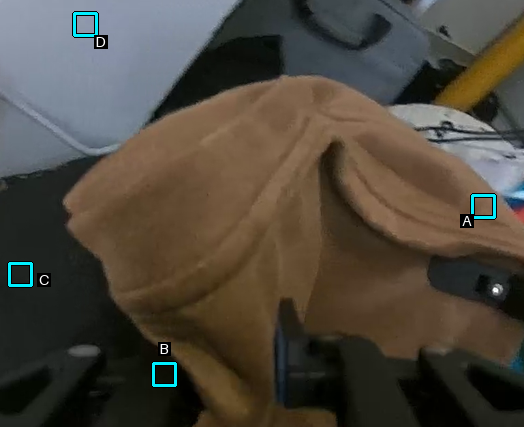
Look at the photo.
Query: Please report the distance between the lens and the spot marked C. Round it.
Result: That's 28 centimeters.
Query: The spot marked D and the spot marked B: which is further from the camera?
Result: The farther one is the spot marked D.
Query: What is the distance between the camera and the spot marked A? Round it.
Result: 18 centimeters, roughly.
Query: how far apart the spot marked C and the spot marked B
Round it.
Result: Roughly 23 centimeters.
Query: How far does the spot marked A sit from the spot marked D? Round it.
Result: roughly 25 centimeters
